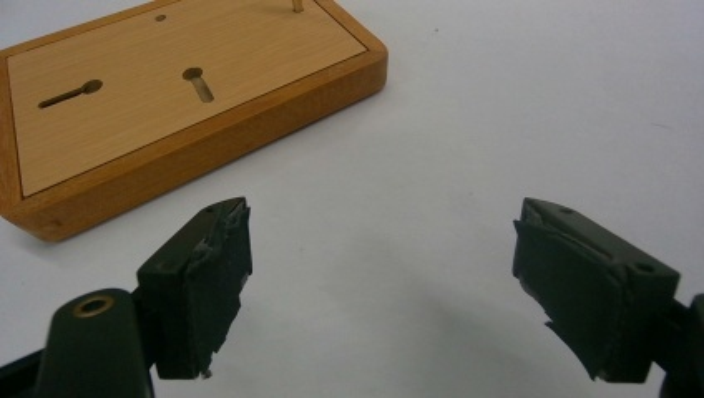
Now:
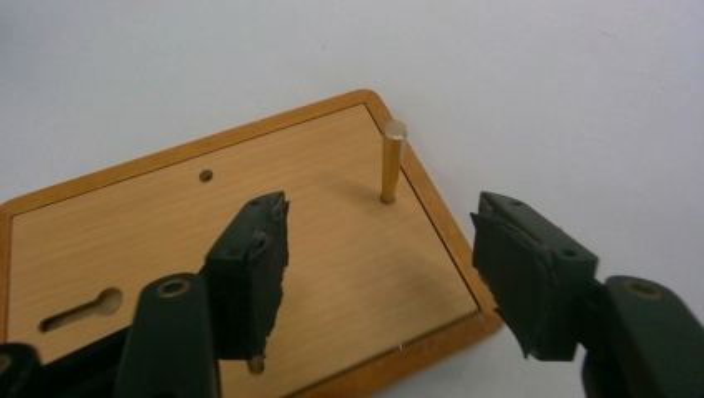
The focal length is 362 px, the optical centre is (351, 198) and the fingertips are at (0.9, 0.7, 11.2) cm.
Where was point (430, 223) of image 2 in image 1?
[330, 16]
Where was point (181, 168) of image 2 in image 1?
[141, 16]
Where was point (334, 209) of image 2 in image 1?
[258, 20]
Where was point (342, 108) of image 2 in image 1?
out of view
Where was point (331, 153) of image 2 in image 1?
out of view
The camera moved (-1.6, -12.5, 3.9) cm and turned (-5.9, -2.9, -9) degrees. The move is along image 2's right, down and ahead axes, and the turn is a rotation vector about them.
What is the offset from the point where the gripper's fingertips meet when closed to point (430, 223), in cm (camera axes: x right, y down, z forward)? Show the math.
In image 1: (330, 16)
Lens distortion: small
Corrected for the turn = (330, 16) rotated by (5.9, 2.9, 9) degrees = (381, -33)
Shift in y = -33 − 223 = -256 px
Pixels from centre = -33 − 198 = -231 px
Depth = (focal length × move down − pixels from centre × move ahead) ÷ shift = (362 × (-12.5) − (-231) × 3.9) ÷ (-256) = (-4525 − (-900.9)) ÷ (-256) = -3624.1 ÷ (-256) = 14.2 cm
Right of the camera = (x − centre x) × depth ÷ focal length = (430 − 351) × 14.2 ÷ 362 = 3.1 cm
Down from the camera = (y − centre y) × depth ÷ focal length = (223 − 198) × 14.2 ÷ 362 = 1.0 cm
Offset = (right, down, depth) − fingertips = (3.1, 1.0, 14.2) − (0.9, 0.7, 11.2) = (2.2, 0.3, 3.0) cm
Between the fingers? no
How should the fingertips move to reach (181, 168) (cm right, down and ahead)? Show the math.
In image 1: (141, 16)
Lens distortion: small
Corrected for the turn = (141, 16) rotated by (5.9, 2.9, 9) degrees = (187, -59)
Shift in y = -59 − 168 = -227 px
Pixels from centre = -59 − 198 = -257 px
Depth = (focal length × move down − pixels from centre × move ahead) ÷ shift = (362 × (-12.5) − (-257) × 3.9) ÷ (-227) = (-4525 − (-1002.3)) ÷ (-227) = -3522.7 ÷ (-227) = 15.5 cm
Right of the camera = (x − centre x) × depth ÷ focal length = (181 − 351) × 15.5 ÷ 362 = -7.3 cm
Down from the camera = (y − centre y) × depth ÷ focal length = (168 − 198) × 15.5 ÷ 362 = -1.3 cm
Offset = (right, down, depth) − fingertips = (-7.3, -1.3, 15.5) − (0.9, 0.7, 11.2) = (-8.2, -2.0, 4.3) cm
Between the fingers? no
